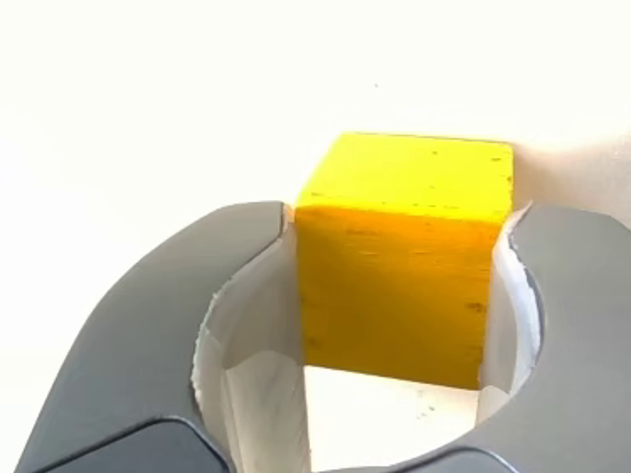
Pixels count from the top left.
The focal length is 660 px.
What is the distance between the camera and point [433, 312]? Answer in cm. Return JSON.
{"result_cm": 11.7}
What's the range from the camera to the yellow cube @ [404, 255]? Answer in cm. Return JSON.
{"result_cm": 11.4}
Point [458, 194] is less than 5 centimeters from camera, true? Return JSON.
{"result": false}
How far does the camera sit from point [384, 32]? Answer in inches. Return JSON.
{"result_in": 5.8}
